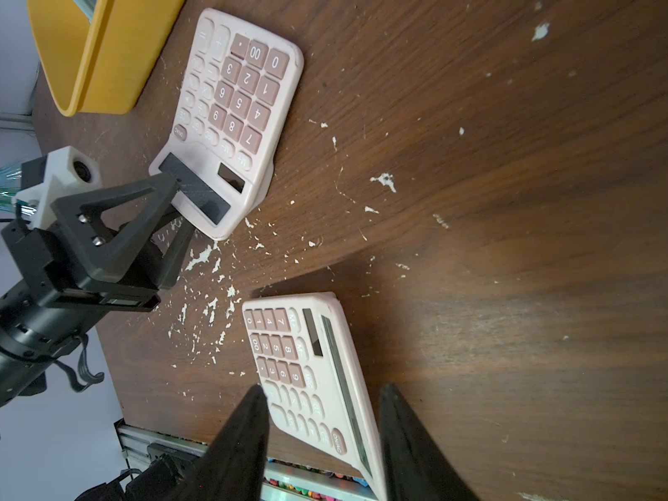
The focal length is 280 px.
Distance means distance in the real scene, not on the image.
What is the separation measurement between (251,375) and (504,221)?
271 mm

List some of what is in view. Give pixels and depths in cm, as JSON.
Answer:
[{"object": "pink calculator", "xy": [234, 108], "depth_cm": 20.8}]

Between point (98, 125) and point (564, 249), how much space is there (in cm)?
55.1

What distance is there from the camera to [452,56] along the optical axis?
14.6 cm

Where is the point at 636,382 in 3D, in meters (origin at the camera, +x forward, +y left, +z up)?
(0.134, -0.135, -0.055)

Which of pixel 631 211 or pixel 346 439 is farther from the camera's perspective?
pixel 346 439

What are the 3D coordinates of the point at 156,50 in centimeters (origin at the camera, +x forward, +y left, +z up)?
(26.9, 17.9, 18.7)

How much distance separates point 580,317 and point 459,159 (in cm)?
9.1

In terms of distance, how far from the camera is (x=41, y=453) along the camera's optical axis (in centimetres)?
55.3

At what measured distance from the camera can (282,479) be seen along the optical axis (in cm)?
30.1

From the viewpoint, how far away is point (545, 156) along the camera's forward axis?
0.14 m

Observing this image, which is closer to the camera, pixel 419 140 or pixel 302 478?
pixel 419 140

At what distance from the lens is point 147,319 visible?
43.0 cm

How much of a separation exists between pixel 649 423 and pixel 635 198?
0.309ft

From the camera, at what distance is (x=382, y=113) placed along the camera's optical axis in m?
0.17

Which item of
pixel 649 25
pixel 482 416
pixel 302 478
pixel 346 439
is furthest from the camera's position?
pixel 302 478

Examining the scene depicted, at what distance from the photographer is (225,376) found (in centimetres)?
32.9

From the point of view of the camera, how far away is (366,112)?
0.17 meters
